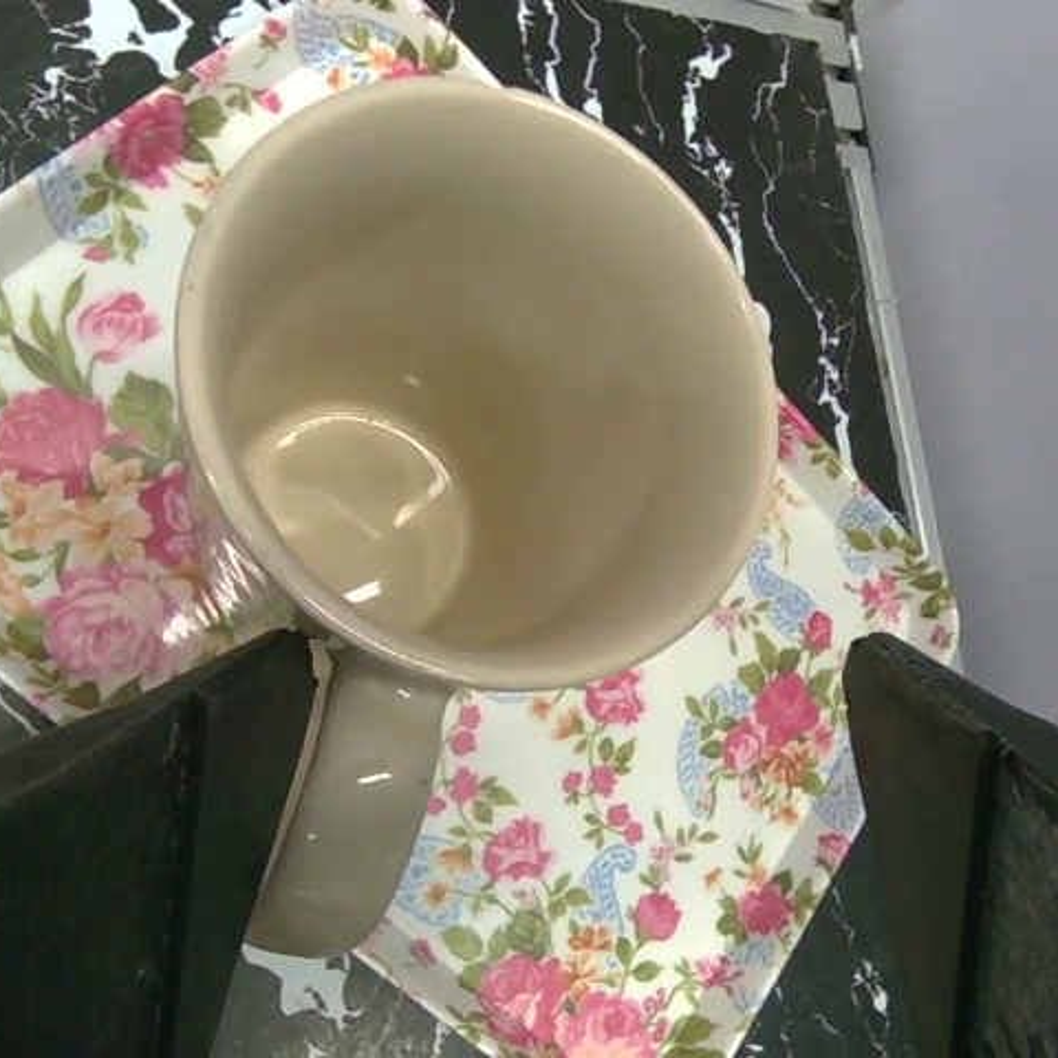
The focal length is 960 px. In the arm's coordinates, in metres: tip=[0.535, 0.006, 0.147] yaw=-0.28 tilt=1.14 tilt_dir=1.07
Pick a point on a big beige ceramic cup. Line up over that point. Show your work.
Big beige ceramic cup: pixel (481, 397)
Spot straight below the gripper: (573, 651)
Error right in the picture ≈ 0.002 m
Error up in the picture ≈ 0.061 m
Picture right, in the arm's axes = (cos(yaw), sin(yaw)) = (cos(-0.28), sin(-0.28)) = (0.961, -0.276)
Picture up, in the arm's axes = (-sin(yaw), cos(yaw)) = (0.276, 0.961)
Move = error right * picture right + error up * picture up = 0.002 * (0.961, -0.276) + 0.061 * (0.276, 0.961) = (0.019, 0.058) m
New position = tip + move = (0.535, 0.006) + (0.019, 0.058) = (0.554, 0.064) m
Distance to move = sqrt(0.019^2 + 0.058^2) = 0.061 m
Lined up before moving (within 0.02 m)? 0.061 >= 0.02, so no
